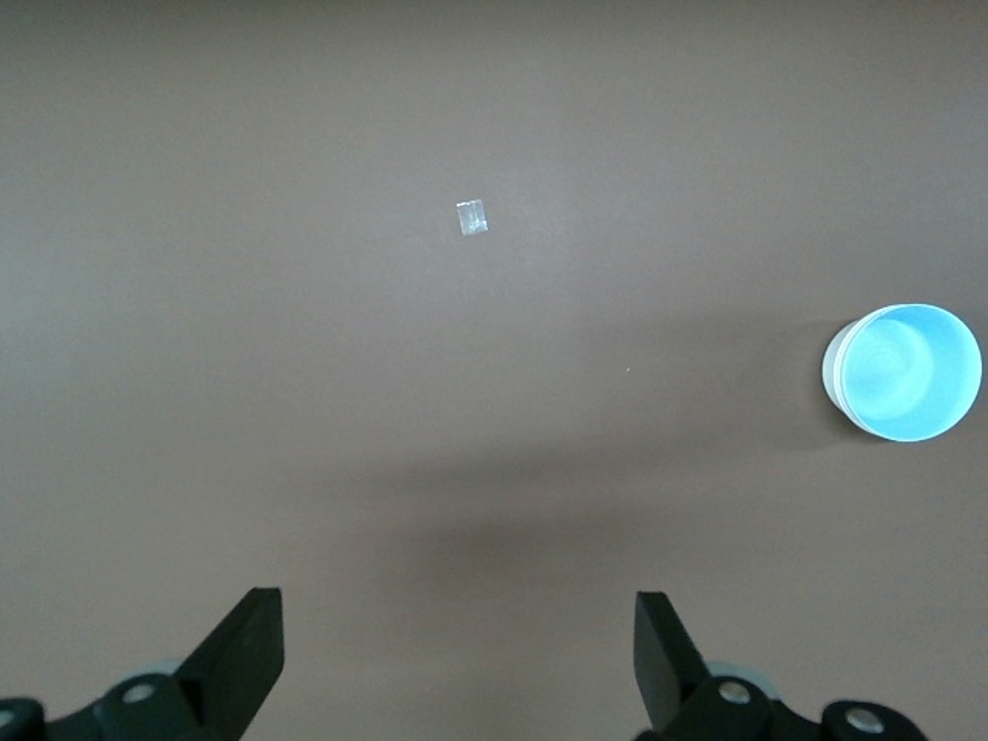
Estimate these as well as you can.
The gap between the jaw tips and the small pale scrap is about 43.4cm.
